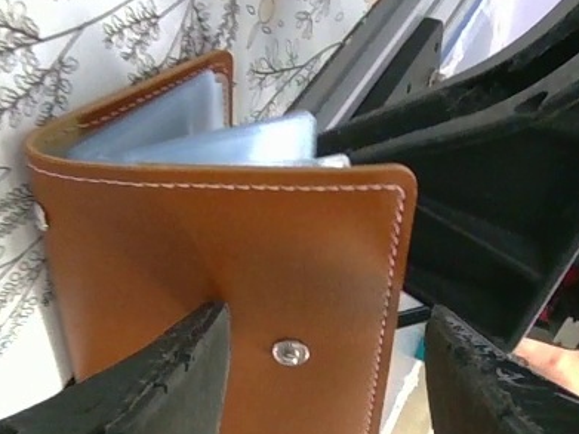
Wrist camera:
Q1. What's the distance from my viewpoint to the spot at pixel (77,182)? Measure in meters. Just the number.
A1. 0.133

Q2. Report the depth value at the spot at pixel (526,65). Measure in meters. Just the number.
A2. 0.187

Q3. How far is the spot at pixel (526,65) from the spot at pixel (114,387)? Measure in meters. Just the number.
A3. 0.151

Q4. Camera-to-spot at pixel (114,387) range? Measure in meters. Just the number.
A4. 0.093

